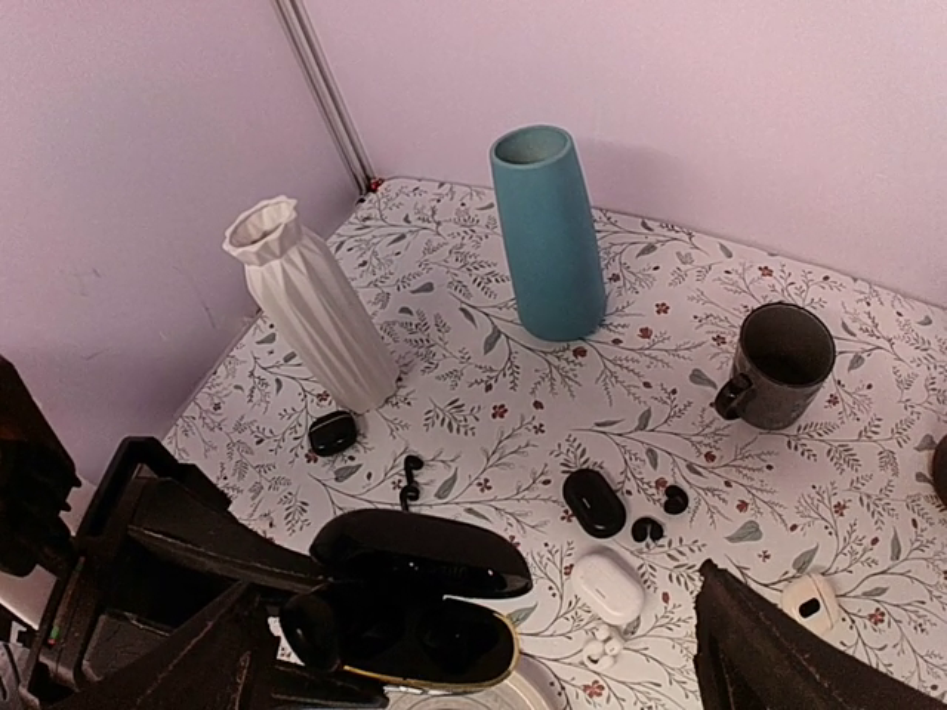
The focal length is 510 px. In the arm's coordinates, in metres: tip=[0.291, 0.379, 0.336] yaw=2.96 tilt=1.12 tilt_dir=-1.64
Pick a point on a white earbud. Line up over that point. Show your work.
White earbud: pixel (600, 648)
Where the gripper would land: (502, 623)
Gap right in the image: about 0.023 m
Gap up in the image: about 0.010 m (measured in the arm's xy plane; from this camera angle, the point appears below the landing spot)
Image right, in the arm's axes = (cos(yaw), sin(yaw)) = (cos(2.96), sin(2.96)) = (-0.984, 0.181)
Image up, in the arm's axes = (-sin(yaw), cos(yaw)) = (-0.181, -0.984)
Move = gap right * image right + gap up * image up = 0.023 * (-0.984, 0.181) + 0.010 * (-0.181, -0.984) = (-0.024, -0.006) m
Target = tip + move = (0.291, 0.379) + (-0.024, -0.006) = (0.267, 0.373) m
Distance to move = sqrt((-0.024)^2 + (-0.006)^2) = 0.025 m
Already lined up (within 0.02 m)? 0.025 >= 0.02, so no
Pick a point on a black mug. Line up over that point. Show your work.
Black mug: pixel (782, 363)
Where the gripper would land: (502, 623)
Gap right in the image: about 0.233 m
Gap up in the image: about 0.233 m
Image right, in the arm's axes = (cos(yaw), sin(yaw)) = (cos(2.96), sin(2.96)) = (-0.984, 0.181)
Image up, in the arm's axes = (-sin(yaw), cos(yaw)) = (-0.181, -0.984)
Move = gap right * image right + gap up * image up = 0.233 * (-0.984, 0.181) + 0.233 * (-0.181, -0.984) = (-0.271, -0.187) m
Target = tip + move = (0.291, 0.379) + (-0.271, -0.187) = (0.020, 0.192) m
Distance to move = sqrt((-0.271)^2 + (-0.187)^2) = 0.329 m
Already lined up (within 0.02 m)? 0.329 >= 0.02, so no
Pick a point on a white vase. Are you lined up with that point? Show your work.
White vase: pixel (312, 303)
Where the gripper would land: (502, 623)
Gap right in the image: about -0.176 m
Gap up in the image: about 0.271 m
Image right, in the arm's axes = (cos(yaw), sin(yaw)) = (cos(2.96), sin(2.96)) = (-0.984, 0.181)
Image up, in the arm's axes = (-sin(yaw), cos(yaw)) = (-0.181, -0.984)
Move = gap right * image right + gap up * image up = -0.176 * (-0.984, 0.181) + 0.271 * (-0.181, -0.984) = (0.124, -0.299) m
Target = tip + move = (0.291, 0.379) + (0.124, -0.299) = (0.415, 0.080) m
Distance to move = sqrt(0.124^2 + (-0.299)^2) = 0.324 m
Lined up (within 0.02 m)? 0.324 >= 0.02, so no
